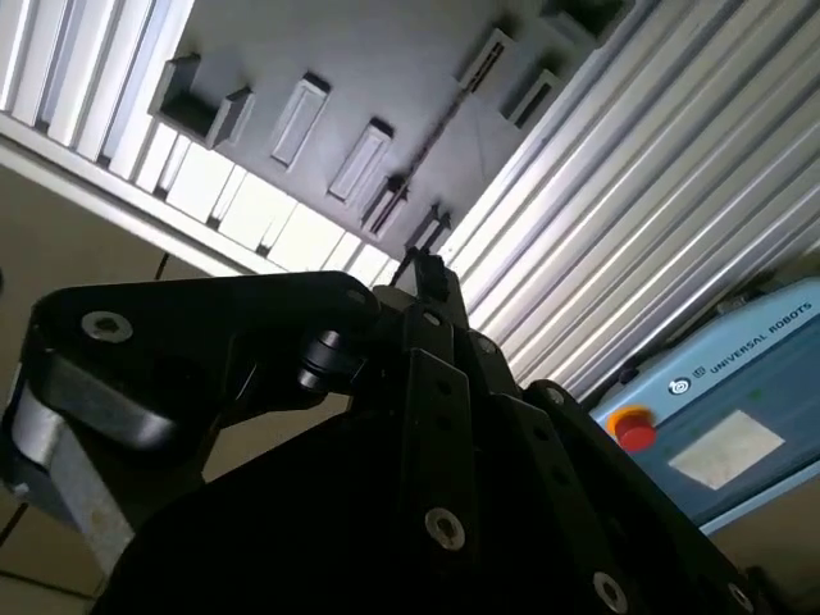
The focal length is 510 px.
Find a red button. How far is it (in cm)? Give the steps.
Location: (633, 428)
Edge pixels: (626, 414), (643, 449)
Span in pixels = √((643 - 626)² + (449 - 414)²) = 39 px
Real span ≈ 3.0 cm
Depth = focal length × real span / span in pixels = 510 × 3.0 / 39 = 39.2 cm
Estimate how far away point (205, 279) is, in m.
0.09
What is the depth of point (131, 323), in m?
0.08
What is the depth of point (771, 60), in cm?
30.9
